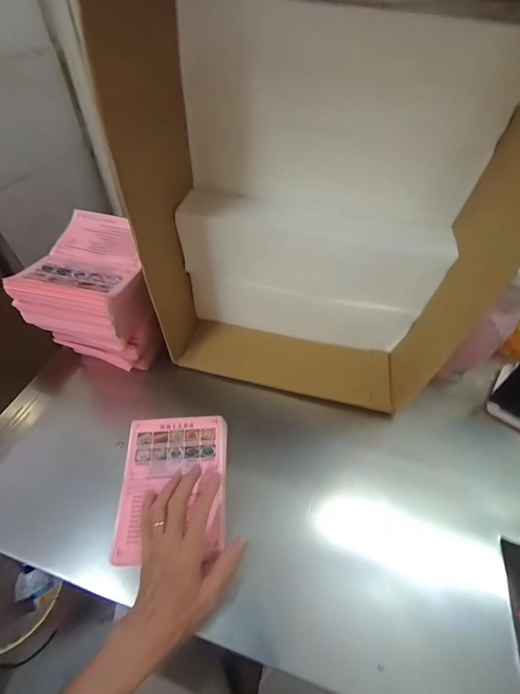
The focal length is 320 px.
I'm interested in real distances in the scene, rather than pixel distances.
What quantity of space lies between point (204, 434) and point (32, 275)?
0.945ft

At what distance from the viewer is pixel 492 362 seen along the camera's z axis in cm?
56.6

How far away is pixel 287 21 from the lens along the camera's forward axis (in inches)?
14.77

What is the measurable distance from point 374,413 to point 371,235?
0.891 ft

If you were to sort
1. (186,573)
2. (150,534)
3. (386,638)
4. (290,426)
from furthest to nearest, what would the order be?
(290,426), (386,638), (150,534), (186,573)

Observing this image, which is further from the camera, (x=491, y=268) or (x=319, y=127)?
(x=319, y=127)

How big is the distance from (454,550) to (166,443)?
0.387m

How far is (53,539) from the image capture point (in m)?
0.523

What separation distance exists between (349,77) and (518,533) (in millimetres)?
620

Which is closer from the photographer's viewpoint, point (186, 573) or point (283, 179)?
point (186, 573)

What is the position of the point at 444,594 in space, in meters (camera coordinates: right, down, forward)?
(0.216, 0.291, 0.373)

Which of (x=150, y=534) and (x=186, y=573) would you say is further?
(x=150, y=534)

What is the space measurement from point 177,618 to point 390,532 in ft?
0.970

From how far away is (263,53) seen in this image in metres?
0.387

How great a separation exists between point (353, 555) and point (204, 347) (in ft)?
1.239

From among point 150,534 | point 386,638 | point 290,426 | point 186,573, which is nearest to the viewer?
point 186,573

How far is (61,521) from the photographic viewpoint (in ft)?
1.758

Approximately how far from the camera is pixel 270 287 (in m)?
0.521

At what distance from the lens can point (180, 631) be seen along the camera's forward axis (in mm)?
288

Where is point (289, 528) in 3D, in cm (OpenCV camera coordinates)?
(4.5, 27.8, 48.8)

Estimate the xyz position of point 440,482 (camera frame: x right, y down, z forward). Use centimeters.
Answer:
(24.9, 18.7, 43.9)

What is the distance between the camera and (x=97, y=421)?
0.587 meters

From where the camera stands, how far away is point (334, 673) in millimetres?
389
